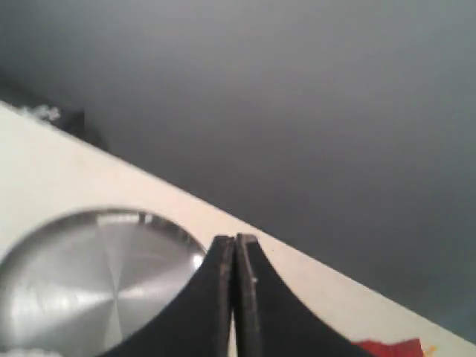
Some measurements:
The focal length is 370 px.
Q1. Compute the up-down displacement of the round steel plate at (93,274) from the gripper's pointing axis in the end effector's frame. [inches] Roughly is fine. Spell it out.
A1. Down nine inches.

Q2. I need to center on the round steel plate. Shift left or right?
A2. Left.

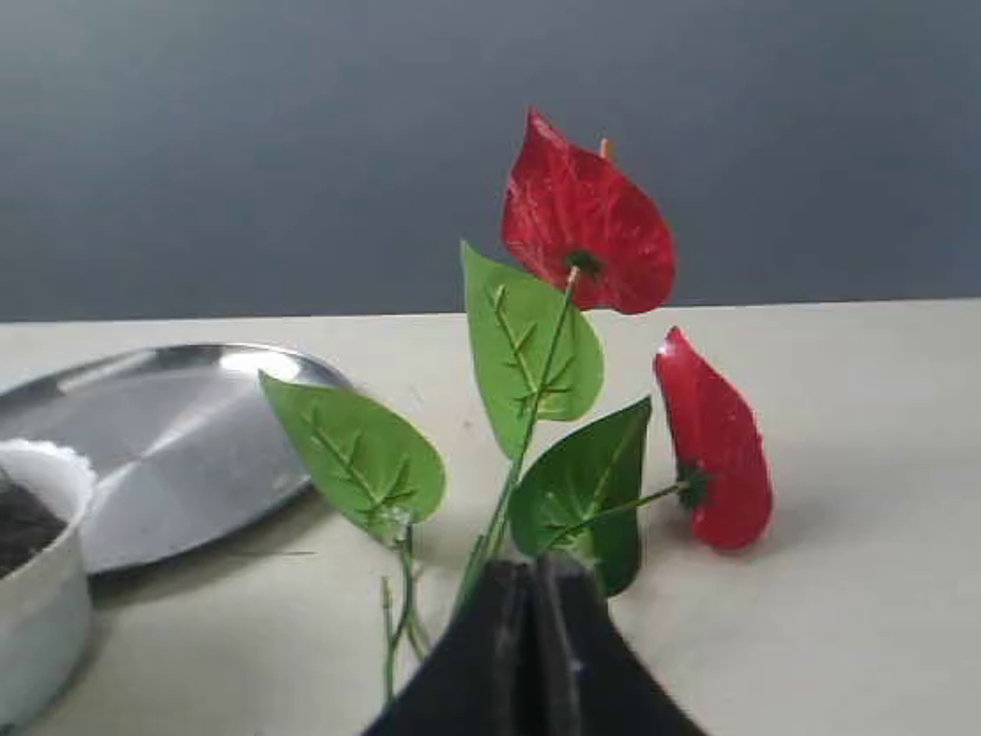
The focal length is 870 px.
Q3. I need to center on the white scalloped pot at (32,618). Shift left or right?
A3. Left.

